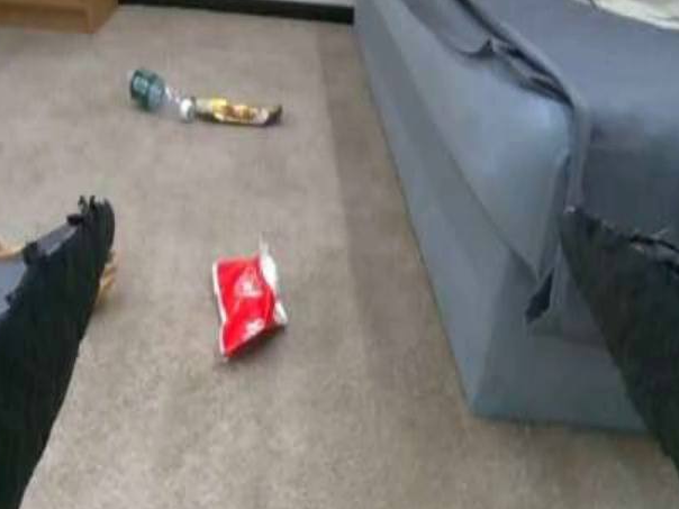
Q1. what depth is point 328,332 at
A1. approximately 0.754 m

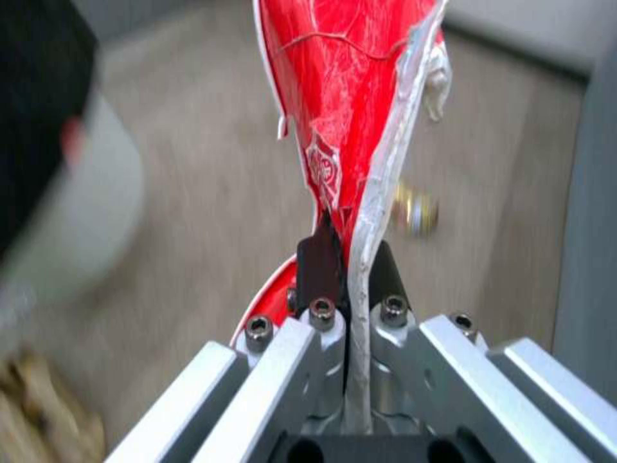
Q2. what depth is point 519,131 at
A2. approximately 0.896 m

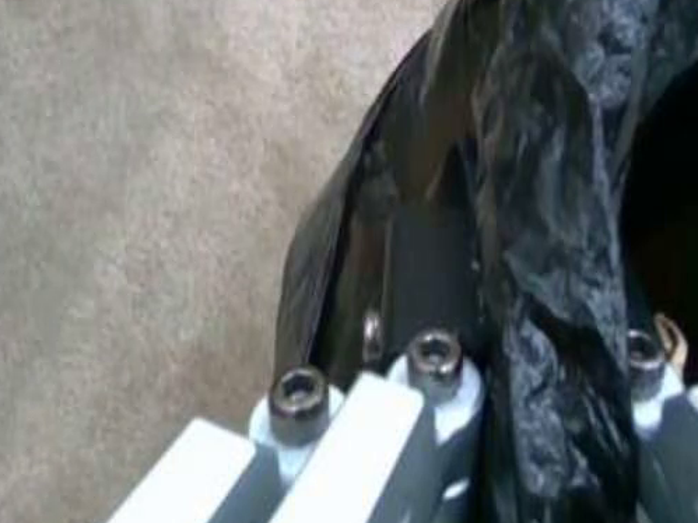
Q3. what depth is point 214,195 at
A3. approximately 0.489 m

